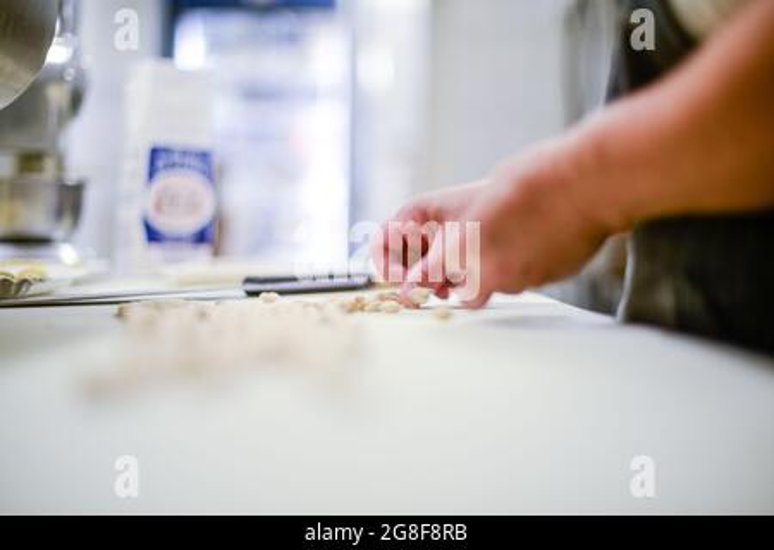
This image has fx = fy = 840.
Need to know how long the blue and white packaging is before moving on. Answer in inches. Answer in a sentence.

Taking its longest dimension, the blue and white packaging measures about 8.5 in.

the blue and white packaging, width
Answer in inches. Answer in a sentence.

The width across the blue and white packaging works out to 3.8 in.

